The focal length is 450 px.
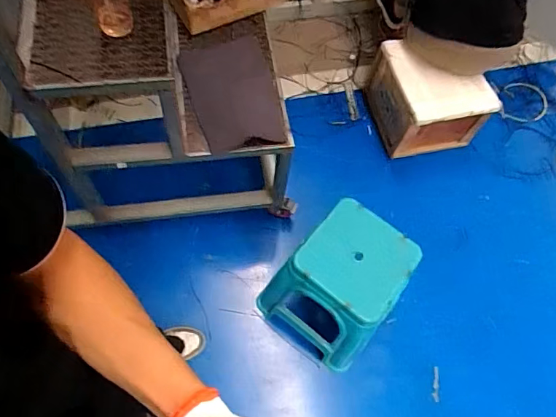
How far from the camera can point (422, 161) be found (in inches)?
70.39

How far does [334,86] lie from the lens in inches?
74.96

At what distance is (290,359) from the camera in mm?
1451

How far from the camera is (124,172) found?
54.68 inches

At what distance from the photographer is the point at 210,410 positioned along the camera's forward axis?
39.9 cm

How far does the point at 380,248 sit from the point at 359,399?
1.819 feet

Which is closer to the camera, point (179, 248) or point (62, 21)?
point (62, 21)

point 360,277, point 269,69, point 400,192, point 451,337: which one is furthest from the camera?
point 400,192

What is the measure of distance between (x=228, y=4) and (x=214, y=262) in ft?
2.709

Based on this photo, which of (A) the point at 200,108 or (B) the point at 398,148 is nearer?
(A) the point at 200,108

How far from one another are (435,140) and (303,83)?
0.591m

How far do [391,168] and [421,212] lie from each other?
212mm

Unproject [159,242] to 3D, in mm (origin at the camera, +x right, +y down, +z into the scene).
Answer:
(-412, 117, 1550)

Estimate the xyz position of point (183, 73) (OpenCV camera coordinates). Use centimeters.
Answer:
(-27.8, -39.7, 131.7)

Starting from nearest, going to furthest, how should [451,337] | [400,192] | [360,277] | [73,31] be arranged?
1. [73,31]
2. [360,277]
3. [451,337]
4. [400,192]

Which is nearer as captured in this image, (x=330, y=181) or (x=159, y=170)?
(x=159, y=170)

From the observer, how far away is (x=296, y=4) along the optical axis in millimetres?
1964

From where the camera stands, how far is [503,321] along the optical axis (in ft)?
5.117

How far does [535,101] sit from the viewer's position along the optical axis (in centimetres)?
189.0

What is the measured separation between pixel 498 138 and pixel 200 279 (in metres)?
1.313

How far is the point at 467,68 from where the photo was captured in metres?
1.596

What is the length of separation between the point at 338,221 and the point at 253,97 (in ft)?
1.453

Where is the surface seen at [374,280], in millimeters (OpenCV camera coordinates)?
(247, 184, 1153)
